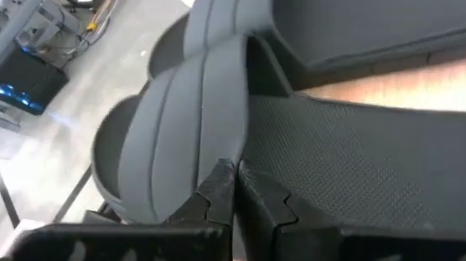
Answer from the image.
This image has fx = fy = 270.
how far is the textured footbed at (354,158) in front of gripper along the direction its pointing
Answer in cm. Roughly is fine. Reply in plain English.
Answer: Looking down the gripper's axis, the fingertips are behind the textured footbed at (354,158) by 2cm.
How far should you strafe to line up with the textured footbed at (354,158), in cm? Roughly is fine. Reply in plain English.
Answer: Compared with the fingertips, the textured footbed at (354,158) sits off to the side by 6cm to the right.
